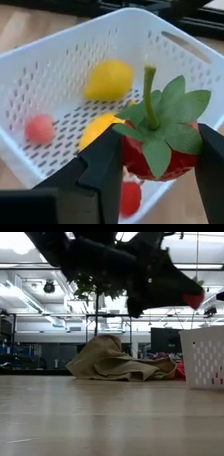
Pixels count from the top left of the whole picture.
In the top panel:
> camera to the yellow lemon seen at (109, 80) distance pls
Roughly is fine.
~0.27 m
> is the small pink berry seen at (37, 128) over 0.01 m wide
Reply YES or NO.
YES
> Can you tell how far the small pink berry seen at (37, 128) is from the camera? Roughly is fine.
~0.24 m
